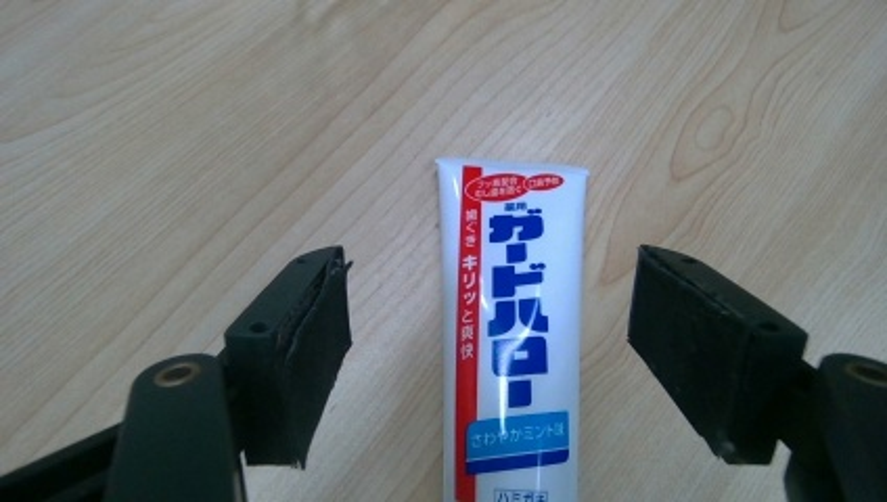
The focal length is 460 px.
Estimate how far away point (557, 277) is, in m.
0.160
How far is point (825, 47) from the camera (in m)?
0.209
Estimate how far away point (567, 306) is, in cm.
15.9
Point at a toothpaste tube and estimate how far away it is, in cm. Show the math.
Position in the image: (513, 203)
Opposite edges: (446, 330), (580, 330)
Span in pixels = 580 - 446 = 134 px
Actual span ~ 4.7 cm
Distance = focal length * actual span / span in pixels = 460 * 4.7 / 134 = 16.1 cm
